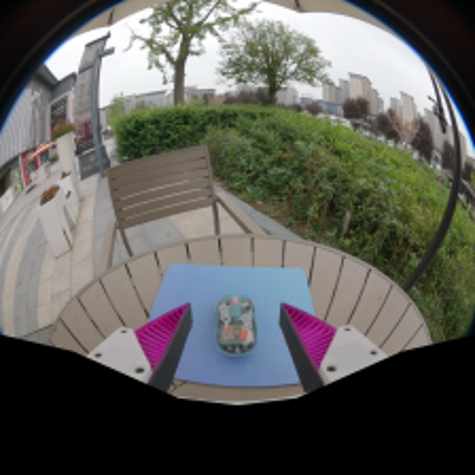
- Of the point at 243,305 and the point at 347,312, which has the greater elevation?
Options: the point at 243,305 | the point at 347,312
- the point at 243,305
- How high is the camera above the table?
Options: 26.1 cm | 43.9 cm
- 26.1 cm
